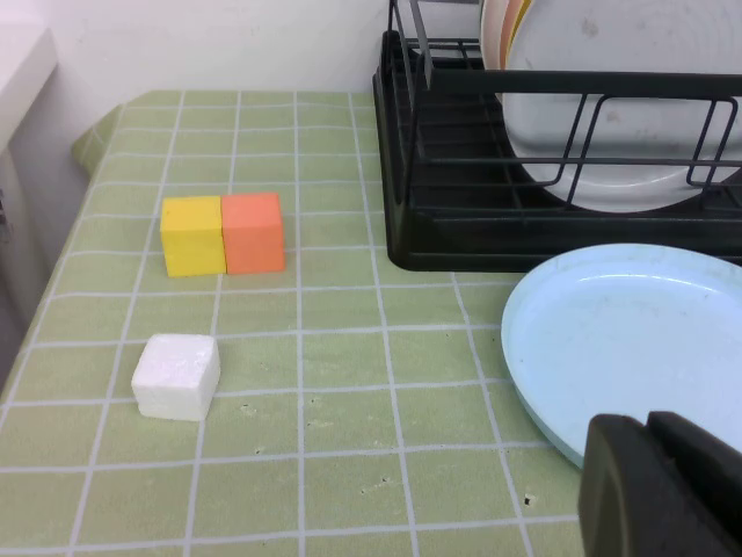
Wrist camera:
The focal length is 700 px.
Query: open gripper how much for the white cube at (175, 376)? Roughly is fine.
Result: 2 inches wide.
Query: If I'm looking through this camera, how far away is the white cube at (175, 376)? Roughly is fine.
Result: Approximately 14 inches.
